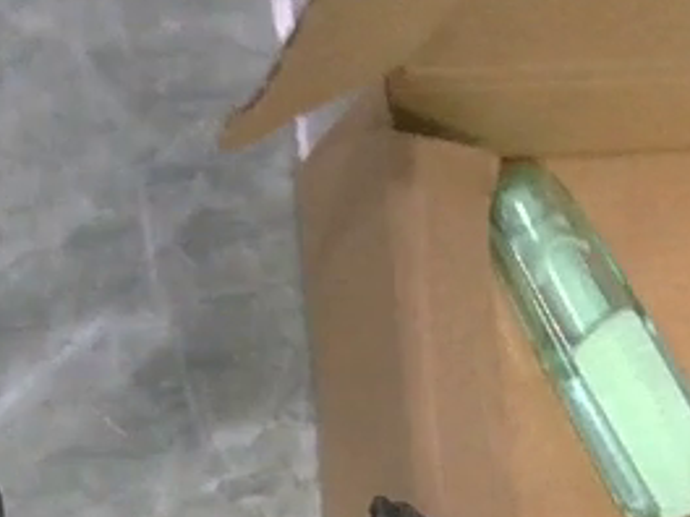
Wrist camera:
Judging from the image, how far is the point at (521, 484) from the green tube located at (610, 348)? 1.5 inches.
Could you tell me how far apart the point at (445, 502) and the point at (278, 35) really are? 4.1 inches.
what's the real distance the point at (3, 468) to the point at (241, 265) 2.5 inches.
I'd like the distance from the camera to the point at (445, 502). 7.5 inches.
